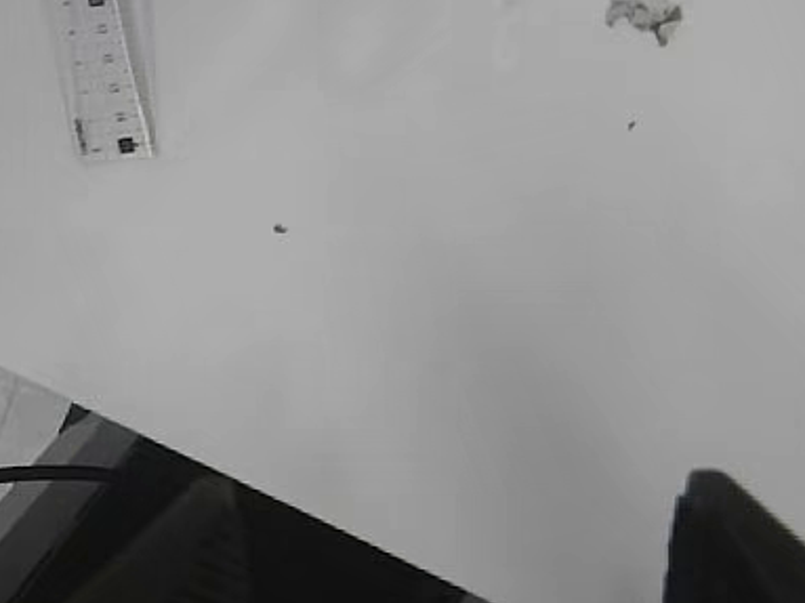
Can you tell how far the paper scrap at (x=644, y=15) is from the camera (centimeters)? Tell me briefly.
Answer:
Around 33.5 cm.
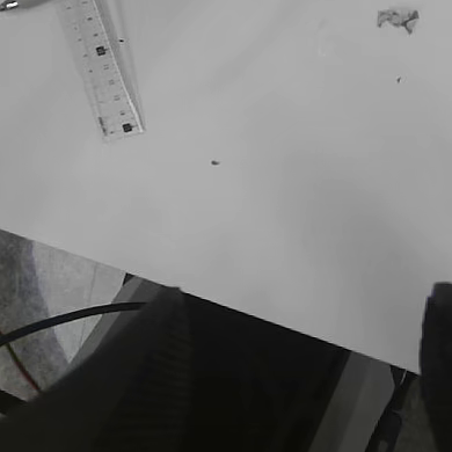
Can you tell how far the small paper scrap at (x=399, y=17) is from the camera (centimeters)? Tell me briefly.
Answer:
Around 33.2 cm.
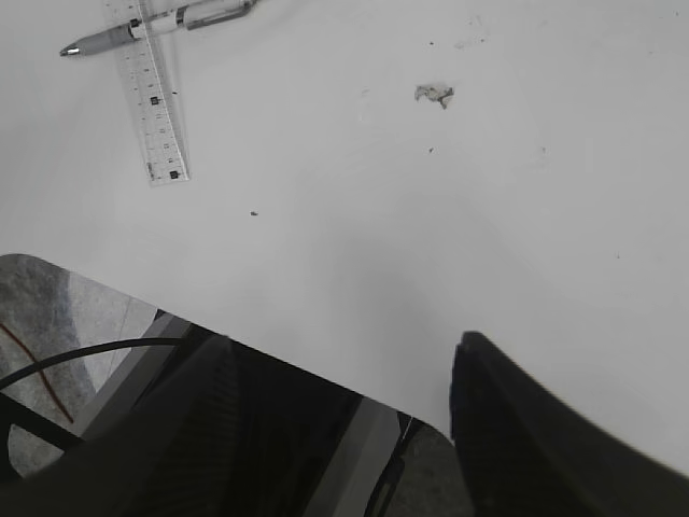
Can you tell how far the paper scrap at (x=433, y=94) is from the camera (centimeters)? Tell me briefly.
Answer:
Around 33.4 cm.
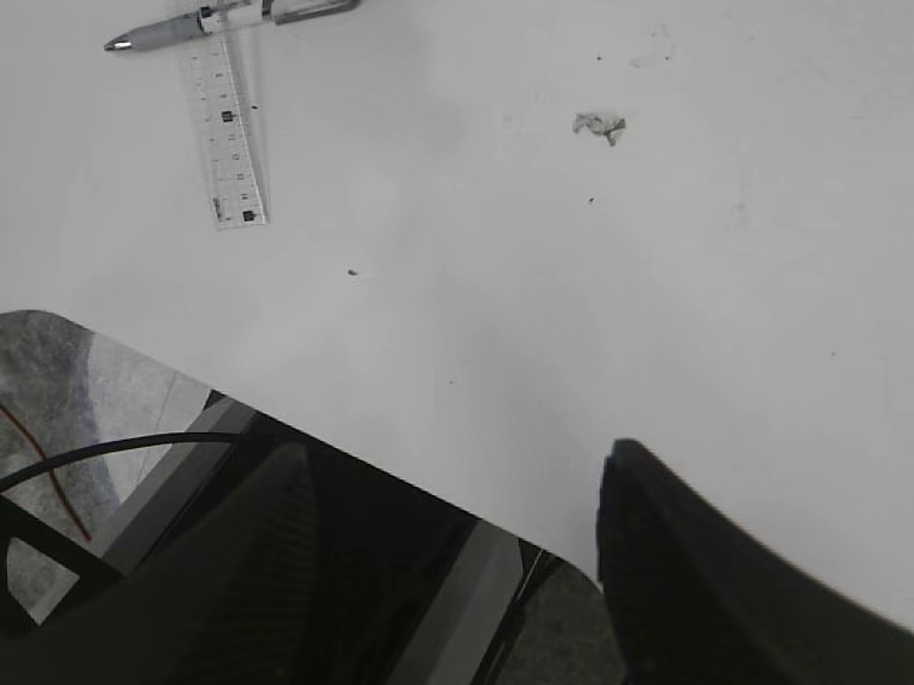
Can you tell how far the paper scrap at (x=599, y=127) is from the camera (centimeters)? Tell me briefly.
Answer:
Around 33.4 cm.
